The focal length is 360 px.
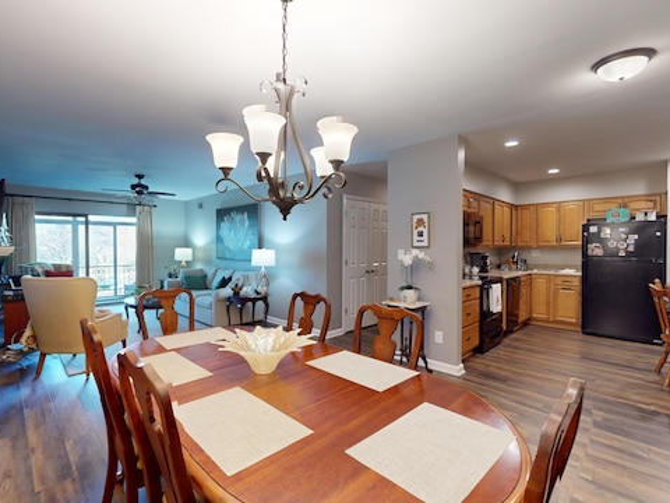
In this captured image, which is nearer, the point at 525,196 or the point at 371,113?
the point at 371,113

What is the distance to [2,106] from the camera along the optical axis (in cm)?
259

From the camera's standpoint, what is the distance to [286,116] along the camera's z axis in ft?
6.03

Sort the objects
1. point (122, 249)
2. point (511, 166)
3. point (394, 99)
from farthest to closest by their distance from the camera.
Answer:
point (122, 249)
point (511, 166)
point (394, 99)

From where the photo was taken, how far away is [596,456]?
239cm

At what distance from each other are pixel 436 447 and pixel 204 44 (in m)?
2.13

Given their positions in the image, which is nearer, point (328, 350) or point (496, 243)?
point (328, 350)

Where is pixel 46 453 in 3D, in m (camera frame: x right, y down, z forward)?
(-1.80, 1.26, 2.08)

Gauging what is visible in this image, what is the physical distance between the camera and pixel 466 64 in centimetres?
225

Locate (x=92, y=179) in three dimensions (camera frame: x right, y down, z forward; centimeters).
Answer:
(-407, -120, 567)

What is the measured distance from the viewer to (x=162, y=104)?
2.64m

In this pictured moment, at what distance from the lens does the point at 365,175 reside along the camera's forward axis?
5.68 meters

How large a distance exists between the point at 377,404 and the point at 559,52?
2172mm

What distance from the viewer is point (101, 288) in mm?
7484

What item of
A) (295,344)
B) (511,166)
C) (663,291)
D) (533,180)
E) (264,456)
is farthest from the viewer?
(533,180)

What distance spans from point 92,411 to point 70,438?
15.5 inches

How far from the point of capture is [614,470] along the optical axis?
88.5 inches

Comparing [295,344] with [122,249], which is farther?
[122,249]

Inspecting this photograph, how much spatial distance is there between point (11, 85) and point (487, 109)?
11.4 ft

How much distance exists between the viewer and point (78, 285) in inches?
125

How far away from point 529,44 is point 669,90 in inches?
58.1

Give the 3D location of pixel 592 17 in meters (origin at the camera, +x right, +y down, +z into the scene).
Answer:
(1.22, -1.12, 1.84)

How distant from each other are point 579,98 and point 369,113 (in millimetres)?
1542
